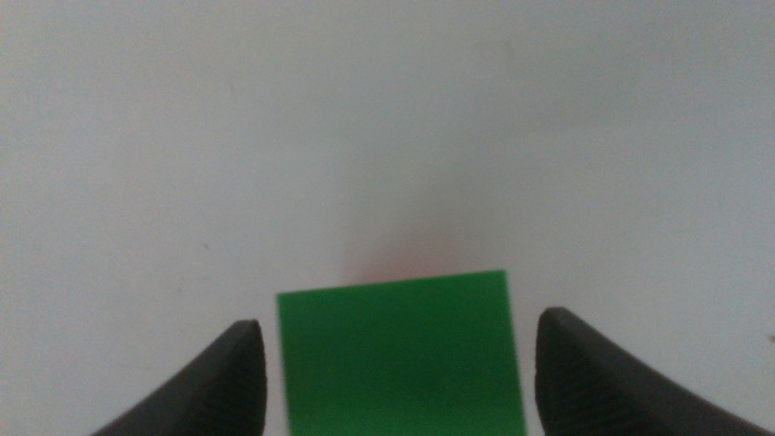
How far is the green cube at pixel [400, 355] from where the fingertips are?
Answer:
6 millimeters
